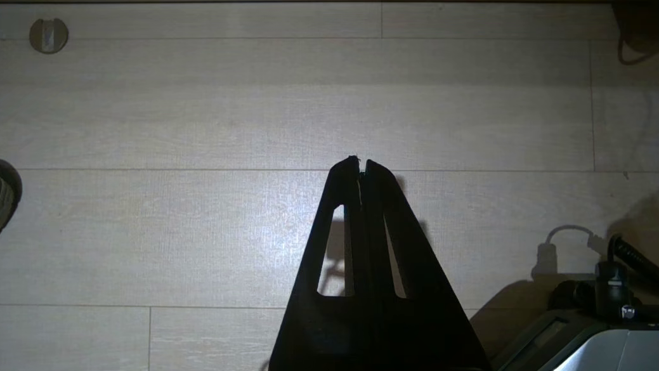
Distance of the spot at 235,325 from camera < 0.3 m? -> No
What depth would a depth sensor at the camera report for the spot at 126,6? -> Approx. 0.620 m
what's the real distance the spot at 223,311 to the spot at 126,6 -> Approx. 0.467 m
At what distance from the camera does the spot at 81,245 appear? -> Approx. 0.590 m
